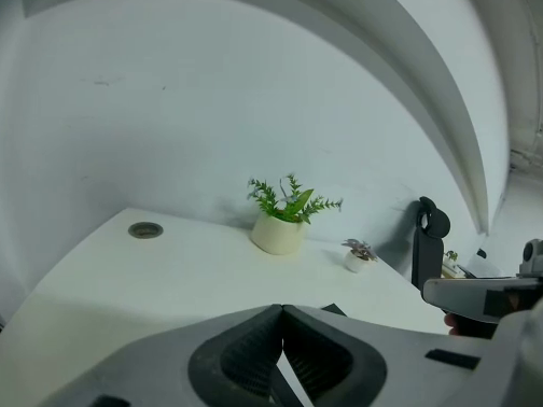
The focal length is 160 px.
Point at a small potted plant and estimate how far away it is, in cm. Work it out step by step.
Position in the image: (279, 227)
Edge pixels: (293, 174), (298, 246)
Apparent span = √((298 - 293)² + (246 - 174)²) = 72 px
Real span ≈ 16.5 cm
Depth = focal length · real span / apparent span = 160 · 16.5 / 72 = 36.7 cm
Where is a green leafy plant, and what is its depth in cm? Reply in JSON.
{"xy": [298, 207], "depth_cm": 37.0}
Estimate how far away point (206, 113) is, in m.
0.30
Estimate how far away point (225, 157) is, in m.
0.35
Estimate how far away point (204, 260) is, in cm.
25.9
